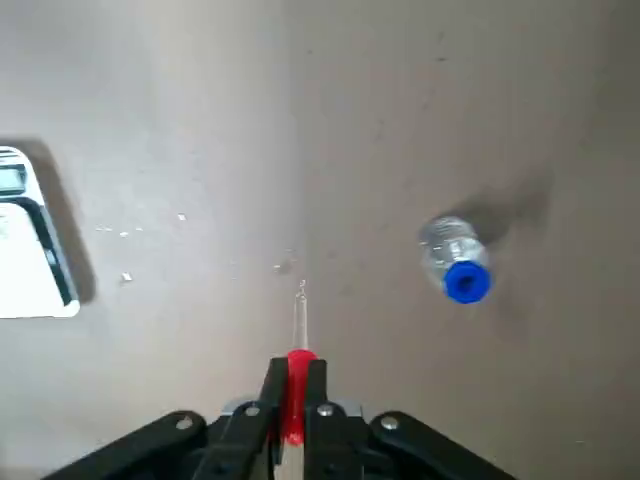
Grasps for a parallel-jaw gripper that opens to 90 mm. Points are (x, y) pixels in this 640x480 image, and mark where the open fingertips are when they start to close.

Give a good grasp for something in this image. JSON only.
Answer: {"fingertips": [[414, 269], [504, 260]]}

